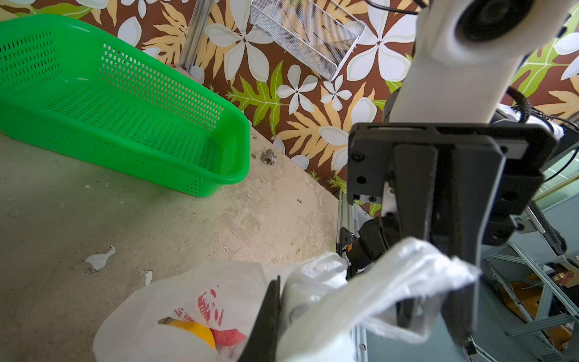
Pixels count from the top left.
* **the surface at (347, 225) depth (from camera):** 68 centimetres.
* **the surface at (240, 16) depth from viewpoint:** 65 centimetres.
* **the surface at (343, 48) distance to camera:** 60 centimetres.
